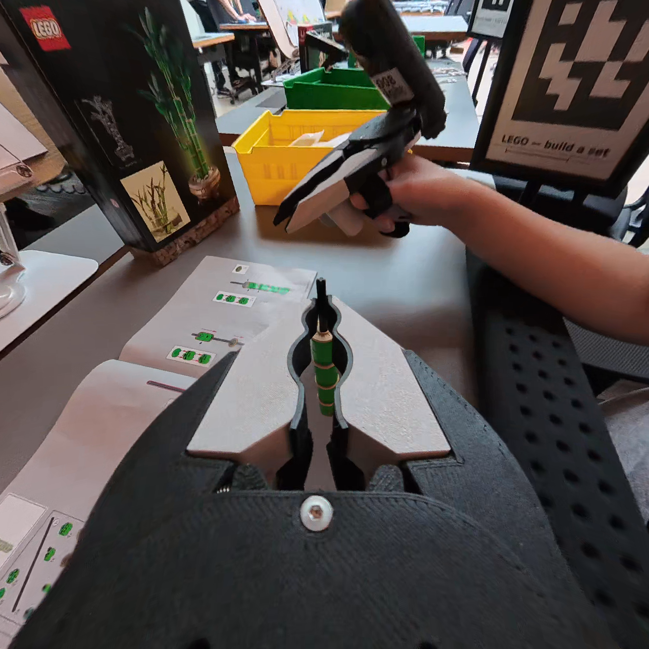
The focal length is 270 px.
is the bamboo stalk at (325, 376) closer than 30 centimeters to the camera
yes

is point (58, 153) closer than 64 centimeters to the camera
yes

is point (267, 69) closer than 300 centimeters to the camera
no

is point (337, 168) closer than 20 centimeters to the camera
no

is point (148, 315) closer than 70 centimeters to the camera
yes

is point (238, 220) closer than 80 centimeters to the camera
yes

